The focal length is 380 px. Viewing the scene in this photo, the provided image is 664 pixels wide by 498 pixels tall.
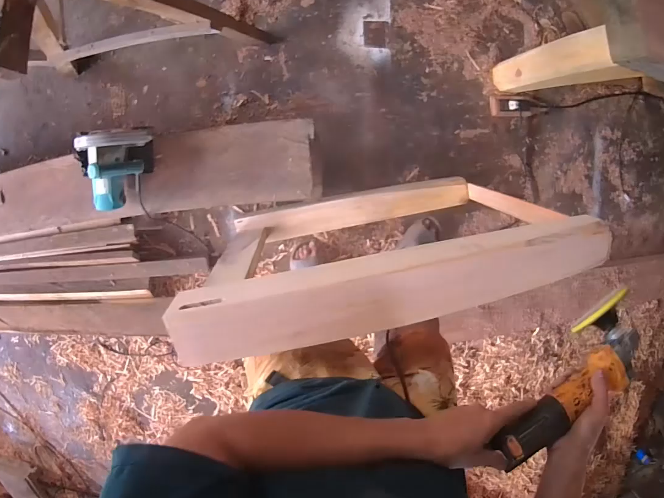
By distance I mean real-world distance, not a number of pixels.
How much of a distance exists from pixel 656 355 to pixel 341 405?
2494 mm

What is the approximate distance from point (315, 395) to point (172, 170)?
0.73m

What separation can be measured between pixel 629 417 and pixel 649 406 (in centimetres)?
56.2

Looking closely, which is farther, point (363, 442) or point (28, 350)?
point (28, 350)

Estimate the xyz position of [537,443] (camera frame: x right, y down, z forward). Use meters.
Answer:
(0.262, 0.249, 0.381)

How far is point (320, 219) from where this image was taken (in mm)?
1149

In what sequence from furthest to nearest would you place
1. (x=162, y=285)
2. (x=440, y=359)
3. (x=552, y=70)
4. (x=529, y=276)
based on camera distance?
1. (x=162, y=285)
2. (x=552, y=70)
3. (x=440, y=359)
4. (x=529, y=276)

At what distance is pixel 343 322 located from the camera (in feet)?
1.74

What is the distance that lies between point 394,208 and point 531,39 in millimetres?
890

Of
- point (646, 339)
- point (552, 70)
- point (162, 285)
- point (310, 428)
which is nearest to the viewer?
point (310, 428)

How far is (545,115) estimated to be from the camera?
1241 millimetres

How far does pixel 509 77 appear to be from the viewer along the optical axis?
1.04 metres

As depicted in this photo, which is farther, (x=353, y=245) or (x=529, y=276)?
(x=353, y=245)

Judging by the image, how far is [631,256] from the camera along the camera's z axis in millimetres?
1412

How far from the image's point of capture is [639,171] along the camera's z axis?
4.386 ft

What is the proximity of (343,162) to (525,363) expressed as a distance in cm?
116.5

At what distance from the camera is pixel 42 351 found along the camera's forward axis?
1.31 meters

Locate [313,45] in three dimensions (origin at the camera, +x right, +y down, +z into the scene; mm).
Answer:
(-63, -660, 1092)

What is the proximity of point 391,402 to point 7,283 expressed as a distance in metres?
1.63

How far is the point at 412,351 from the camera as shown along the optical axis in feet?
2.19

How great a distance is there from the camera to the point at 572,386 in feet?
1.25

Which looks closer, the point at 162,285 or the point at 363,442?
the point at 363,442

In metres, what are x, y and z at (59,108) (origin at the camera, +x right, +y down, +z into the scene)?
(-1.034, -0.533, 1.073)
